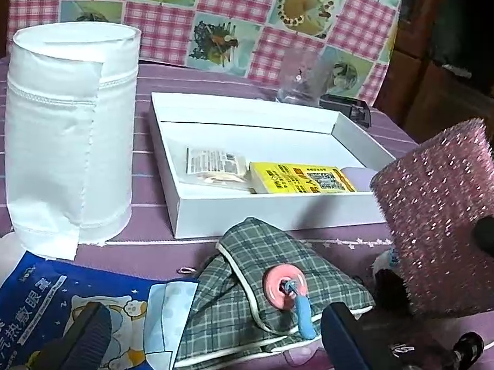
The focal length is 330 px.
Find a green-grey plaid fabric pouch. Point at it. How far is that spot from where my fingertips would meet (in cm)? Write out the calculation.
Where the fingertips would meet: pixel (214, 303), depth ≈ 13.1 cm
Green-grey plaid fabric pouch: pixel (233, 323), depth ≈ 16.0 cm
Ahead = object depth - fingertip depth = 16.0 - 13.1 = 2.9 cm
Right of the fingertips ≈ 0.9 cm
Down from the fingertips ≈ 1.9 cm
Distance = √(ahead² + right² + down²) = √(2.9² + 0.9² + 1.9²) = 3.6 cm
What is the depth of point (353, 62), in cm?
57.6
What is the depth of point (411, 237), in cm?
16.5
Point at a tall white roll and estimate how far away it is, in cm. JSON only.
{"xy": [71, 76], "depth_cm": 14.5}
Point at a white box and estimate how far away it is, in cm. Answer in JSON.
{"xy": [269, 132], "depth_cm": 41.7}
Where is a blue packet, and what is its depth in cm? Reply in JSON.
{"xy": [44, 294], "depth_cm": 17.5}
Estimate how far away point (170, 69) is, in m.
0.556
